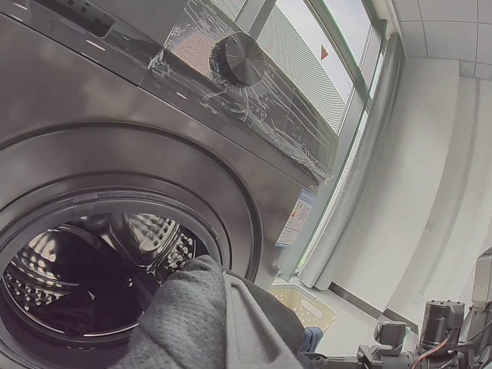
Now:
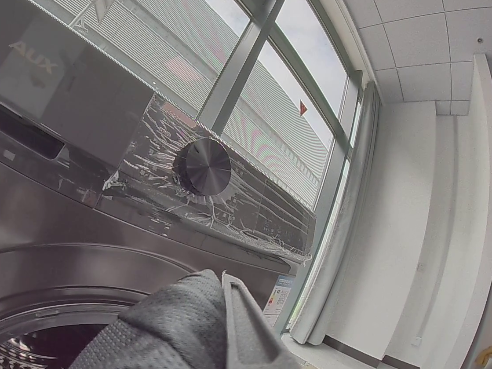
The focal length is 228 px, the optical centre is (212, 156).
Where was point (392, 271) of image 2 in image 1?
[401, 225]
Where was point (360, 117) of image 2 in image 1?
[382, 68]
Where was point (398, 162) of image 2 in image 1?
[417, 118]
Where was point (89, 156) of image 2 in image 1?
[136, 37]
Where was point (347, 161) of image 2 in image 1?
[365, 111]
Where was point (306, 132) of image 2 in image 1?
[323, 81]
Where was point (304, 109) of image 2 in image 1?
[324, 55]
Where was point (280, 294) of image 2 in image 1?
[302, 210]
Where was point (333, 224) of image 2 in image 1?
[346, 173]
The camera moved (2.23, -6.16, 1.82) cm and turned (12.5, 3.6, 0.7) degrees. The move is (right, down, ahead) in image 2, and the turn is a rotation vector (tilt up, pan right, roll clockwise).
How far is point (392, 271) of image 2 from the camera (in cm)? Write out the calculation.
Match in image 1: (401, 225)
Lens distortion: too large to triangulate
Estimated depth ≈ 166.2 cm
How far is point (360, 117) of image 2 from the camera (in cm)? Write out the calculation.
Match in image 1: (382, 68)
Lens distortion: too large to triangulate
Estimated depth ≈ 228.1 cm
